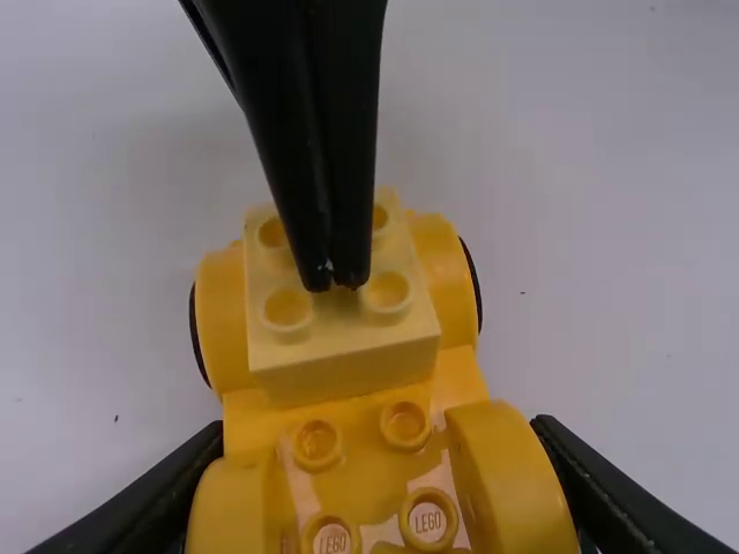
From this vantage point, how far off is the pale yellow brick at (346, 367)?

3.1 in

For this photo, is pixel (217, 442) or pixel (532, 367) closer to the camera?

pixel (217, 442)

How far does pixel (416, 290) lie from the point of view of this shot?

3.2 in

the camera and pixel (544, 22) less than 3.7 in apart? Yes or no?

no

